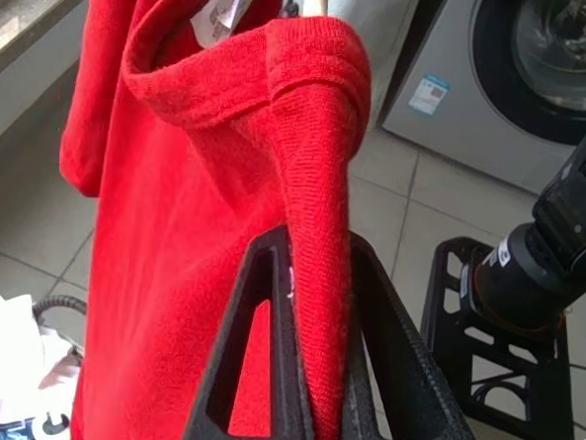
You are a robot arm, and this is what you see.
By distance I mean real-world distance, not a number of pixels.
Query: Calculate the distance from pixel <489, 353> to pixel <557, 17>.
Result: A string stretched from pixel <489, 353> to pixel <557, 17> would measure 1.077 metres.
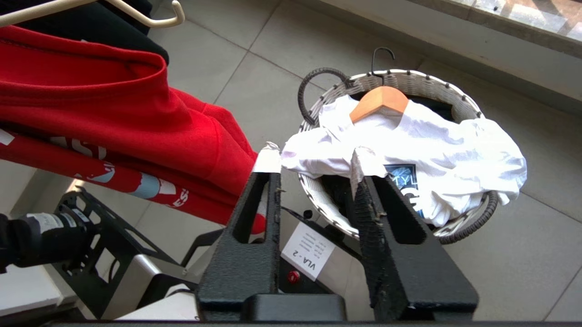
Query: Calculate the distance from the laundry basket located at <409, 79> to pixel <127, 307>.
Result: A string stretched from the laundry basket located at <409, 79> to pixel <127, 307> would measure 0.666 metres.
